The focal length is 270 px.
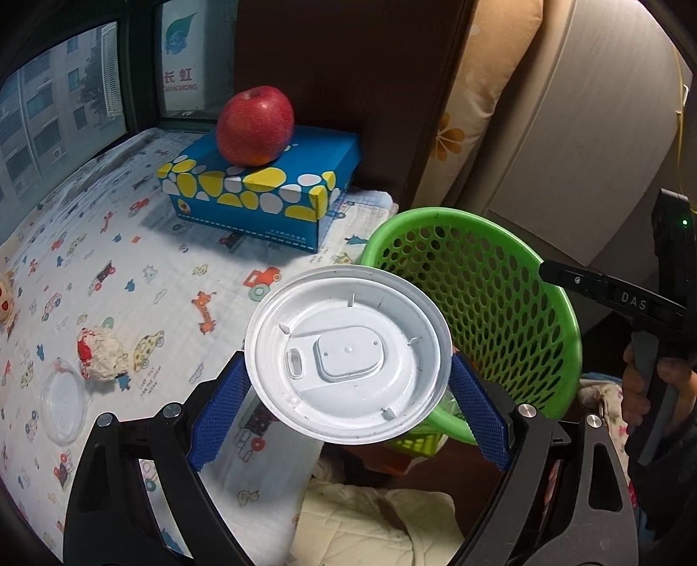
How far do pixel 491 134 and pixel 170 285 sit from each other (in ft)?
2.62

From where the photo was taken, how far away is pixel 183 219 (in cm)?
31.5

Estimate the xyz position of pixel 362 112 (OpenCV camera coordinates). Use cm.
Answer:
(1.5, -22.0, 30.1)

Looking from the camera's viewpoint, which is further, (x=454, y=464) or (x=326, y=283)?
(x=454, y=464)

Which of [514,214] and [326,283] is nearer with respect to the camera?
[326,283]

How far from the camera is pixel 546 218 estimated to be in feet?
1.67

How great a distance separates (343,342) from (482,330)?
0.34 m

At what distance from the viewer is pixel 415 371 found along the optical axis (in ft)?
0.37

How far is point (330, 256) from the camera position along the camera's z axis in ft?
0.98

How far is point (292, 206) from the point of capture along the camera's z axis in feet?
0.79

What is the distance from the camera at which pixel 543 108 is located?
1.124ft

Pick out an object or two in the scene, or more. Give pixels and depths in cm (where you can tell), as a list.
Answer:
- crumpled paper ball [103,355]
- clear plastic lid [63,403]
- red apple [255,126]: 20.8 cm
- flowered pillow [475,105]: 46.0 cm
- blue spotted box [262,192]: 23.8 cm
- round white plastic lid [349,362]: 11.4 cm

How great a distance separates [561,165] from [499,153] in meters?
0.17

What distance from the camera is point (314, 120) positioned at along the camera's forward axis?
0.33m

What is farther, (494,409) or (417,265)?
(417,265)

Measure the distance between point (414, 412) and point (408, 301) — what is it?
0.05m

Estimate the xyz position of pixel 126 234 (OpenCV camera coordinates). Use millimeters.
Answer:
(-327, -69, 286)

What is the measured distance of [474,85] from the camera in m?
0.42
